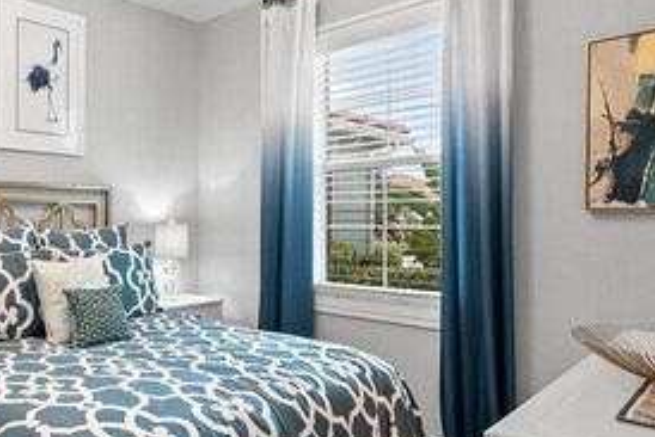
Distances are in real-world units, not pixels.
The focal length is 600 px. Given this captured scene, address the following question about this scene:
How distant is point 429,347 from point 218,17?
271cm

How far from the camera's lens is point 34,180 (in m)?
3.32

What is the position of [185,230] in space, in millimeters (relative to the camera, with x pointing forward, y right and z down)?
(3959, -999, 80)

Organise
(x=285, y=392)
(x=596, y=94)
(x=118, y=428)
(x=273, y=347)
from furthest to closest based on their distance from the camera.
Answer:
(x=596, y=94)
(x=273, y=347)
(x=285, y=392)
(x=118, y=428)

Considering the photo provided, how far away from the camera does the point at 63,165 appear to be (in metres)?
3.49

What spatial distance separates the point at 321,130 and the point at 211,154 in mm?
962

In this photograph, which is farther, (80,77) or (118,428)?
(80,77)

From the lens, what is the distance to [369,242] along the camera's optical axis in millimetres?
3674

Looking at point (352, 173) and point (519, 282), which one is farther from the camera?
point (352, 173)

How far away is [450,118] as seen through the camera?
3.18 meters

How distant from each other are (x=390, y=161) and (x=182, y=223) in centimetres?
160

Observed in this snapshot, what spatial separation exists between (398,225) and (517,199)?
2.28 feet

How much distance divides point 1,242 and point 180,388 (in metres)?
1.40

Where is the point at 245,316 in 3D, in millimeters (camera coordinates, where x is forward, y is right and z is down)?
(4150, -616, 683)

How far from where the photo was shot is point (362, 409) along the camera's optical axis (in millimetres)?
2160

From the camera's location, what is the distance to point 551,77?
3025 millimetres

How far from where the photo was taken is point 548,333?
3.02 meters

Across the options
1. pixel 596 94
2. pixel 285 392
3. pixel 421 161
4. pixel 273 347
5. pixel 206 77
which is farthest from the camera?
pixel 206 77

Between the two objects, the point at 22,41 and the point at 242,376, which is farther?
the point at 22,41

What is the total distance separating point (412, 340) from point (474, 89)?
4.45 ft

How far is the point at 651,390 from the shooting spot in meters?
1.30

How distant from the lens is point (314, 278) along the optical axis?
3.77 metres

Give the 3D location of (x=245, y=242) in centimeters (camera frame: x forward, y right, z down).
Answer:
(417, -62, 17)
